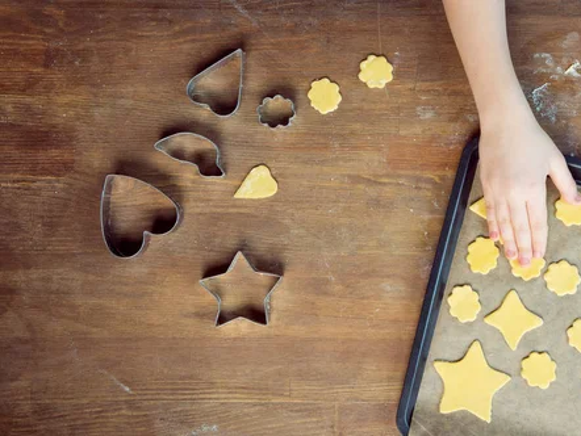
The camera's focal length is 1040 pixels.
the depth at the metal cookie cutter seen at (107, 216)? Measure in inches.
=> 34.9 inches
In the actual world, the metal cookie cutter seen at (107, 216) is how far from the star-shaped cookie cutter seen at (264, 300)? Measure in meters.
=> 0.155 meters
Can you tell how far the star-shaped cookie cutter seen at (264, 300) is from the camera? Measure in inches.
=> 34.0 inches
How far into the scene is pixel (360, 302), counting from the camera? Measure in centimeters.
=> 86.2 centimeters
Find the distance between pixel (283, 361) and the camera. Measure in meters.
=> 0.864 meters
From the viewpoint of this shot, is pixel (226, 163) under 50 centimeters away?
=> nope
